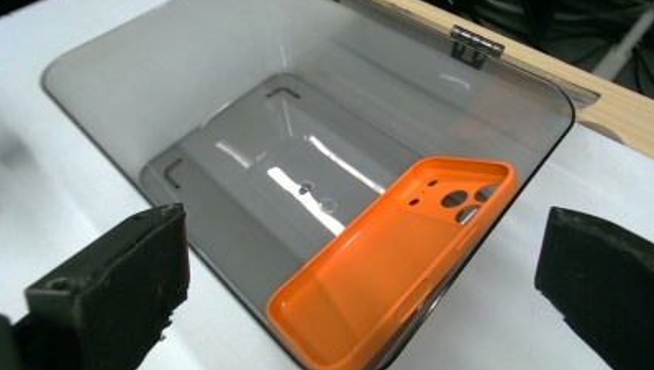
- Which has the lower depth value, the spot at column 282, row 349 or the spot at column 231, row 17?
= spot at column 282, row 349
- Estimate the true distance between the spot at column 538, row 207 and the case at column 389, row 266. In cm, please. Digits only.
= 11.8
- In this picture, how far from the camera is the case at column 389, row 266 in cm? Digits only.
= 21.5
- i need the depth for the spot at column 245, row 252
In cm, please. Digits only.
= 23.5
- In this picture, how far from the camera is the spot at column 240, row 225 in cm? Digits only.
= 24.6
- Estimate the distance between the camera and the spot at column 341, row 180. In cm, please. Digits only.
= 26.3
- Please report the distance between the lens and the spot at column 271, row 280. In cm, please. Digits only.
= 22.4
